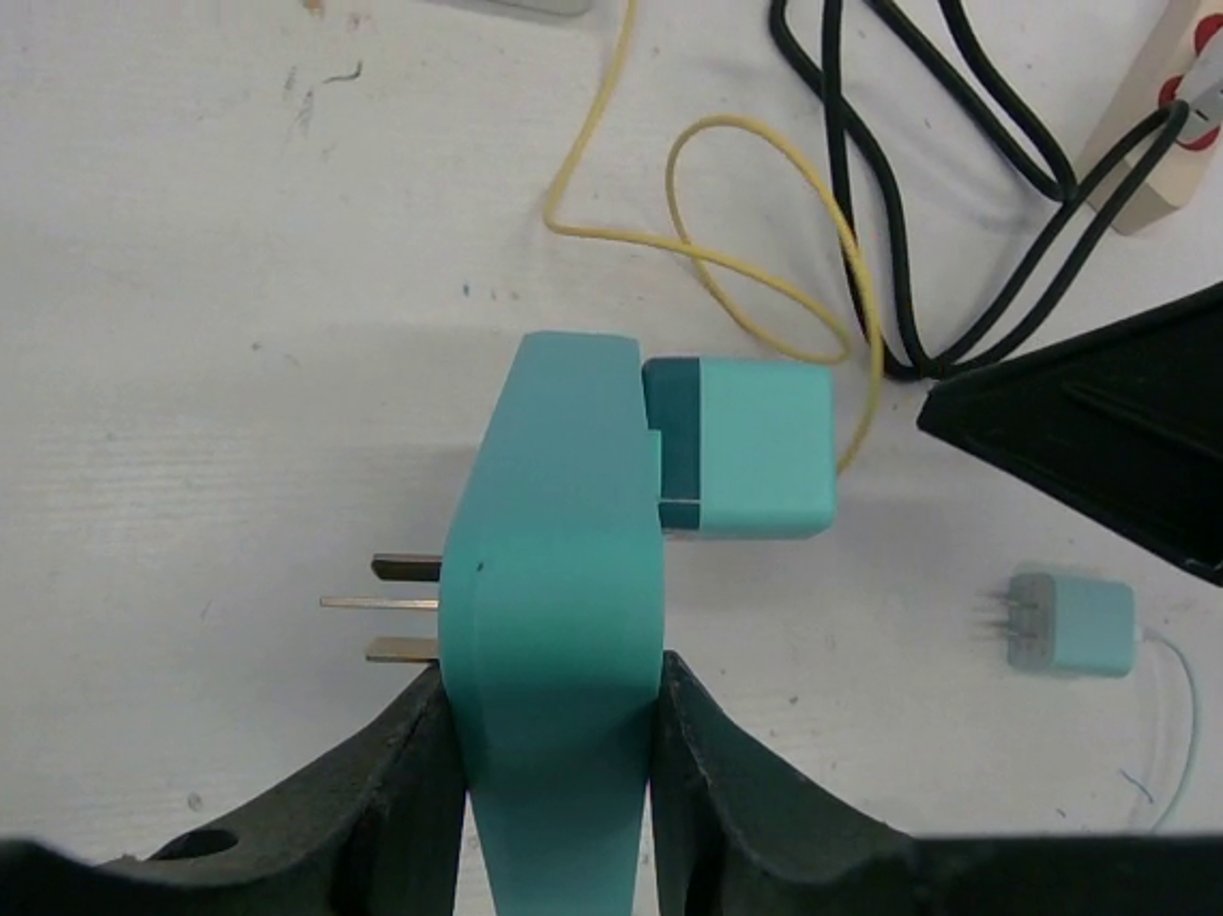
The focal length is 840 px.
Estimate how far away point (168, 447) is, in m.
0.278
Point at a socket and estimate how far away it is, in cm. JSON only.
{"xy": [1166, 58], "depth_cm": 39.9}
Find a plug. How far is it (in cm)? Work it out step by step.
Position in the image: (1071, 623)
Edge pixels: (1008, 622), (1136, 628)
Size in the image = sqrt((1136 - 1008)^2 + (628 - 622)^2) = 128 px
Actual size ≈ 5.2 cm
Distance from the camera = focal length * actual size / size in the image = 840 * 5.2 / 128 = 34.1 cm
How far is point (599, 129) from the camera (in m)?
0.336
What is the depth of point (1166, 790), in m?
0.385
